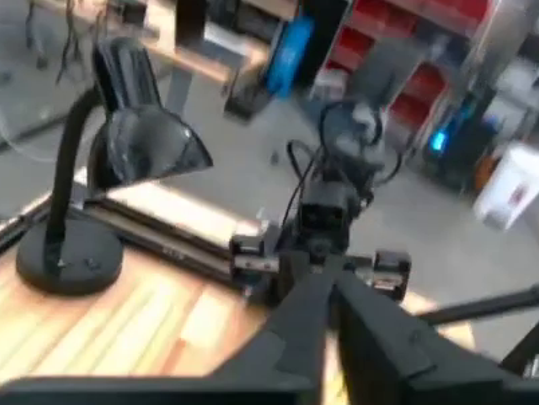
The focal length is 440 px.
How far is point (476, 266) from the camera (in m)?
2.987
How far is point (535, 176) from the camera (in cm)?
347.8
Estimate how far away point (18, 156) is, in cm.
208.2
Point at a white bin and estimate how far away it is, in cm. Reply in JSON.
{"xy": [527, 169], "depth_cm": 348.1}
